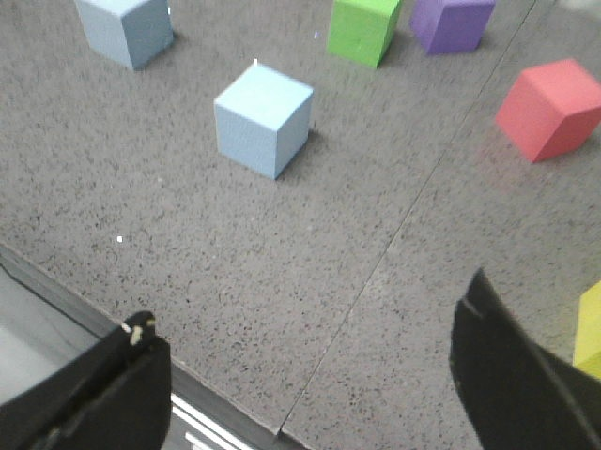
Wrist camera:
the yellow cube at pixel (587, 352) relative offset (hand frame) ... Right by 19.3 cm / down by 12.9 cm / forward by 16.9 cm.
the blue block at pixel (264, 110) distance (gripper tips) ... 27.5 cm.
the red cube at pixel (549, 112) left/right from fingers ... Right by 21.5 cm.
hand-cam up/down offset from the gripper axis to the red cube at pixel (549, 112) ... Up by 1.1 cm.
